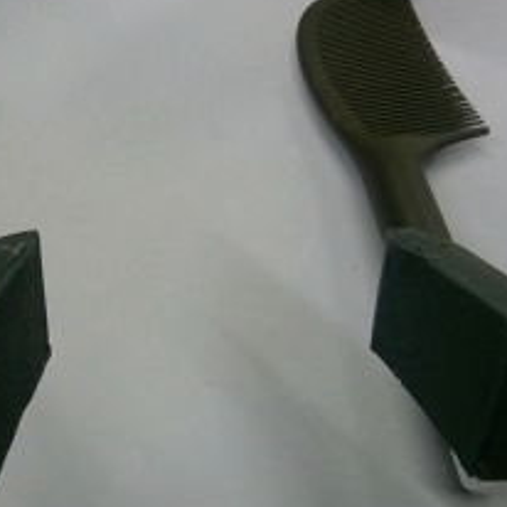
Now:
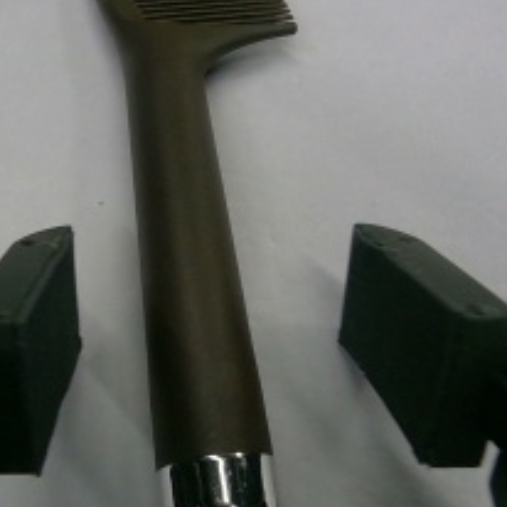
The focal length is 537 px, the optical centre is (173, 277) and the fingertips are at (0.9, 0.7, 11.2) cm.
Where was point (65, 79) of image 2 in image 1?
[306, 178]
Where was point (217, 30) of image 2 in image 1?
[428, 136]
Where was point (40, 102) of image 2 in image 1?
[290, 195]
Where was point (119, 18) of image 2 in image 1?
[347, 132]
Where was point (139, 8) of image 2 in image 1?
[366, 125]
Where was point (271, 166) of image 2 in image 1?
[483, 235]
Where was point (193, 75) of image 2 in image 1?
[420, 174]
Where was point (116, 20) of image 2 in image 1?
[345, 133]
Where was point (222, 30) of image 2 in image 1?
[432, 136]
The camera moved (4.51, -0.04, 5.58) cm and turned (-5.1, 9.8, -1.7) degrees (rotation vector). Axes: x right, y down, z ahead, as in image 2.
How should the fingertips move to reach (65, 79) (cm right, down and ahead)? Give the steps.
Match in image 1: (306, 178)
Lens distortion: small
Without the rotation = (306, 178) rotated by (5.1, -9.8, 1.7) degrees = (217, 134)
Parallax in x = 217 − 65 = 152 px
Pixels from centre = 217 − 173 = 44 px
Depth = (focal length × move right − pixels from centre × move ahead) / parallax = (537 × 4.51 − 44 × 5.58) / 152 = (2421.87 − 245.52) / 152 = 2176.35 / 152 = 14.3 cm
Right of the camera = (x − centre x) × depth / focal length = (65 − 173) × 14.3 / 537 = -2.9 cm
Down from the camera = (y − centre y) × depth / focal length = (79 − 277) × 14.3 / 537 = -5.3 cm
From the fingertips = (right, down, depth) − fingertips = (-2.9, -5.3, 14.3) − (0.9, 0.7, 11.2) = (-3.8, -6.0, 3.1) cm
Between the fingers? no
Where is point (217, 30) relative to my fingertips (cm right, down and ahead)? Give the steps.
Match in image 1: (428, 136)
Lens distortion: small
Without the rotation = (428, 136) rotated by (5.1, -9.8, 1.7) degrees = (332, 100)
Parallax in x = 332 − 217 = 115 px
Pixels from centre = 332 − 173 = 159 px
Depth = (focal length × move right − pixels from centre × move ahead) / parallax = (537 × 4.51 − 159 × 5.58) / 115 = (2421.87 − 887.22) / 115 = 1534.65 / 115 = 13.3 cm
Right of the camera = (x − centre x) × depth / focal length = (217 − 173) × 13.3 / 537 = 1.1 cm
Down from the camera = (y − centre y) × depth / focal length = (30 − 277) × 13.3 / 537 = -6.1 cm
From the fingertips = (right, down, depth) − fingertips = (1.1, -6.1, 13.3) − (0.9, 0.7, 11.2) = (0.2, -6.8, 2.1) cm
Between the fingers? no
